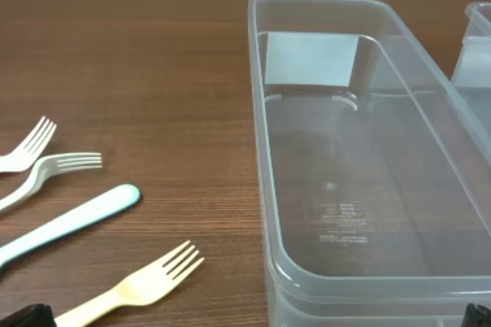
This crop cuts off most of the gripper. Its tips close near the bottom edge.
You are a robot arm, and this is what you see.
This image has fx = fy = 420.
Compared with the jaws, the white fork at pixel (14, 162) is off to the left.
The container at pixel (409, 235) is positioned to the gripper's right.
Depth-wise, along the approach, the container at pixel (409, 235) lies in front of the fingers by 18.9 cm.
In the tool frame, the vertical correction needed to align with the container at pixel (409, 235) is 10.4 cm down.
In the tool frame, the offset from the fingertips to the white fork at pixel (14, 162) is 19.8 cm to the left, 6.6 cm down and 23.7 cm forward.
